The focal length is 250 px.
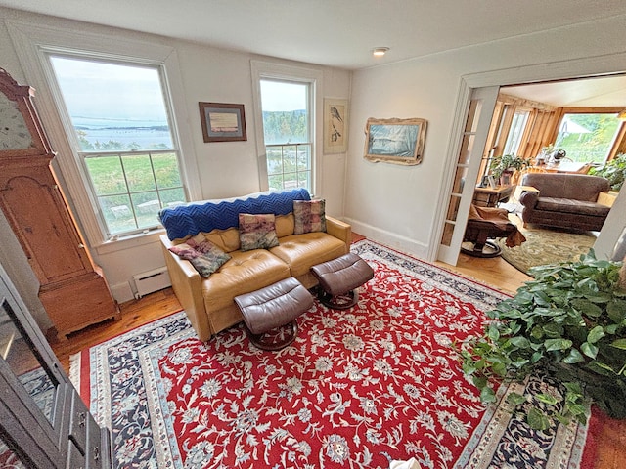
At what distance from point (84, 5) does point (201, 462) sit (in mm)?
2749

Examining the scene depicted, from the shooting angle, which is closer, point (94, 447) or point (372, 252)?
point (94, 447)

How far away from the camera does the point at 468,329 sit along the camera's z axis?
2.06 m

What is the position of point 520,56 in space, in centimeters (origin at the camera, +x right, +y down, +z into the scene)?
(175, -150, 207)

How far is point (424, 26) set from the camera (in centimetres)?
187

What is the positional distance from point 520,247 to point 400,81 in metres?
2.85

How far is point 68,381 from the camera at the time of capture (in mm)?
1107

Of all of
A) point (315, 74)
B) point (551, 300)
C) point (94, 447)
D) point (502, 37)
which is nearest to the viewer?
point (94, 447)

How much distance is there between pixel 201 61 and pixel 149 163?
3.59 feet

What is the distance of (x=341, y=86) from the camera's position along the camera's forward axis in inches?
134

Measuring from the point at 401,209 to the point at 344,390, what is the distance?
2.42 metres

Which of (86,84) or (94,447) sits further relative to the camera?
(86,84)

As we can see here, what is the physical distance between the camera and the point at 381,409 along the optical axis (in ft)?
4.91

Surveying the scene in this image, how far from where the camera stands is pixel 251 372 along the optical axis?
5.64ft

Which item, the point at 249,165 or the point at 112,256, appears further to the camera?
the point at 249,165

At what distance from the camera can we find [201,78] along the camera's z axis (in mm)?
2379

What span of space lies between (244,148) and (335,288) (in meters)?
1.88

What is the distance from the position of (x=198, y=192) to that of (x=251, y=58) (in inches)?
60.2

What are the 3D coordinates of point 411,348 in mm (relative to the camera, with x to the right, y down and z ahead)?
(760, 881, 1904)

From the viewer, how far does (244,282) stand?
199cm

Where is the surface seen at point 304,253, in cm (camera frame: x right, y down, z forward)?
(-8, 19, 241)

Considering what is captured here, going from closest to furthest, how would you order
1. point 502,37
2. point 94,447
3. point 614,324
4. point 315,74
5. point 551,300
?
point 94,447, point 614,324, point 551,300, point 502,37, point 315,74

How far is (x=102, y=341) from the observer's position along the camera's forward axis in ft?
6.48
